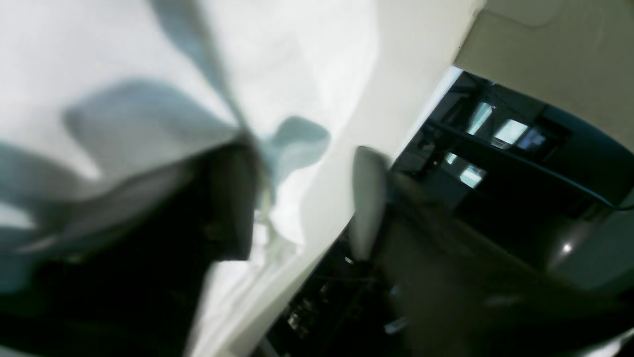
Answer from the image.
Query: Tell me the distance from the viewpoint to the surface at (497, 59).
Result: It's 19.1 in away.
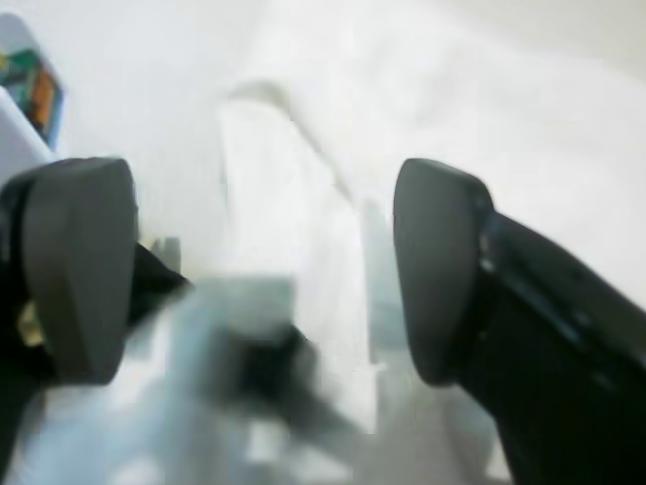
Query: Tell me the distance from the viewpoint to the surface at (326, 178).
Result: It's 8.1 in away.
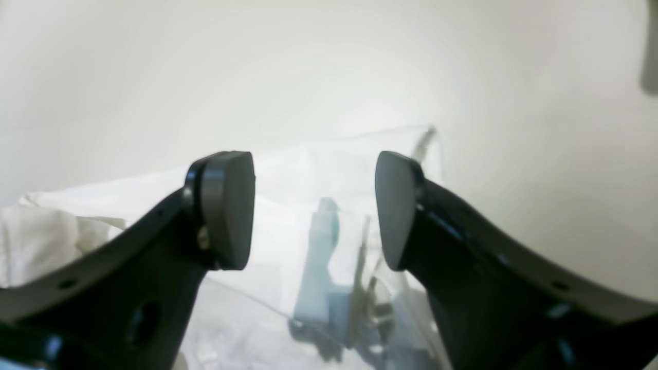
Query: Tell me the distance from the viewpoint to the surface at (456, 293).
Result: It's 2.8 in away.
